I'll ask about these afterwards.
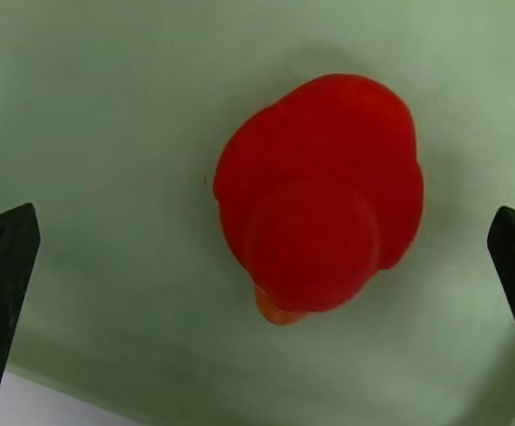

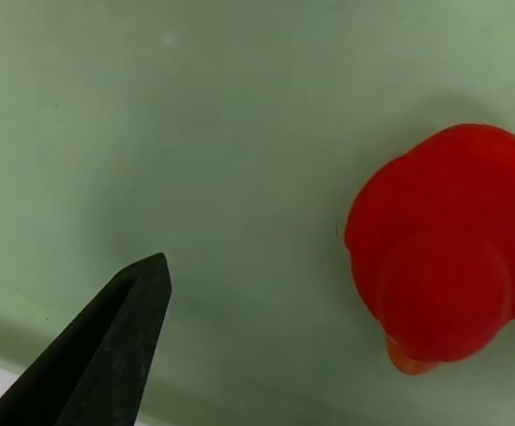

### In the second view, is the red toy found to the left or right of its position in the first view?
right

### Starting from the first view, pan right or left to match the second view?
left

